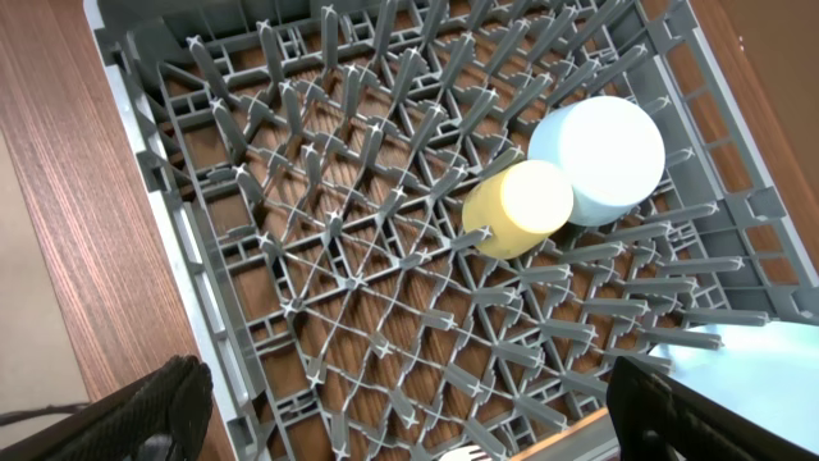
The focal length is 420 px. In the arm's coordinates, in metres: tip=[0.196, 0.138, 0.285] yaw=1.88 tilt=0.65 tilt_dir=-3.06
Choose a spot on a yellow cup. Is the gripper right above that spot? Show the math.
Yellow cup: at (521, 202)
Spot straight below the gripper: (354, 324)
Gap right in the picture ≈ 0.115 m
Gap up in the picture ≈ 0.093 m
Picture right, in the arm's axes = (cos(yaw), sin(yaw)) = (cos(1.88), sin(1.88)) = (-0.304, 0.953)
Picture up, in the arm's axes = (-sin(yaw), cos(yaw)) = (-0.953, -0.304)
Move = gap right · picture right + gap up · picture up = 0.115 · (-0.304, 0.953) + 0.093 · (-0.953, -0.304) = (-0.124, 0.081) m
New position = tip + move = (0.196, 0.138) + (-0.124, 0.081) = (0.072, 0.219) m
Length of the move = √((-0.124)² + 0.081²) = 0.148 m
Lined up (within 0.02 m)? 0.148 ≥ 0.02, so no
